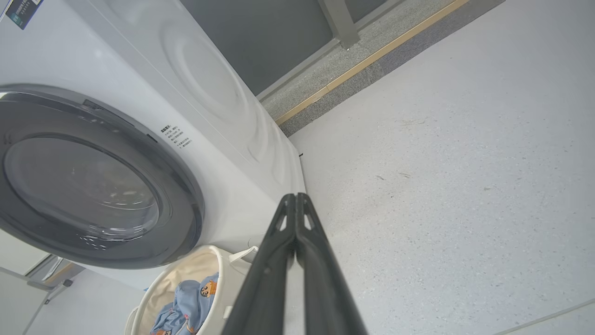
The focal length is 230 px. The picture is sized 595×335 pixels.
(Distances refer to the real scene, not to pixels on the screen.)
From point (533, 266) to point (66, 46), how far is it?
0.84 m

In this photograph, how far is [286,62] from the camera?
4.184 feet

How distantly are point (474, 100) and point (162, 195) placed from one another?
910 mm

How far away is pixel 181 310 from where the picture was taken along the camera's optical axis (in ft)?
1.63

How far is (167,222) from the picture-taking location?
1.784ft

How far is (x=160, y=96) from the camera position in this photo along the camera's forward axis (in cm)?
37.6

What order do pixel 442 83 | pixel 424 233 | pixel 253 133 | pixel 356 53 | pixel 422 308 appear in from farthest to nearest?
1. pixel 356 53
2. pixel 442 83
3. pixel 253 133
4. pixel 424 233
5. pixel 422 308

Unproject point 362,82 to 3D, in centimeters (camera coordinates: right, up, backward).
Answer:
(29.6, 47.6, -105.7)

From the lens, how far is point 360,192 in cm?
72.3

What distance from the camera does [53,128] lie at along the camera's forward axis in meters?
0.38

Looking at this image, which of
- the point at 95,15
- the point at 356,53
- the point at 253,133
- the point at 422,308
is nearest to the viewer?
the point at 95,15

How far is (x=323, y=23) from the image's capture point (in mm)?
1187

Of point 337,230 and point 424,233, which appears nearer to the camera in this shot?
point 424,233

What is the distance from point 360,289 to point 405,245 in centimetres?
15.0

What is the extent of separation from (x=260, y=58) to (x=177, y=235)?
106.5 centimetres

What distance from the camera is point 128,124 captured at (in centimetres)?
38.2

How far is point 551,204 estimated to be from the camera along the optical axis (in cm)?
42.7

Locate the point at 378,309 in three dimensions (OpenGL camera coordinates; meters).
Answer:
(0.172, -0.268, -0.490)

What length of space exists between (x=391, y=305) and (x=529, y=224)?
1.036 ft

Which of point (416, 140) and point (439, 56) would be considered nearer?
point (416, 140)

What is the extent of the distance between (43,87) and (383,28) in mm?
1245

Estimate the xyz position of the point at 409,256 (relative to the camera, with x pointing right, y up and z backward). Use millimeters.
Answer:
(255, -164, -523)
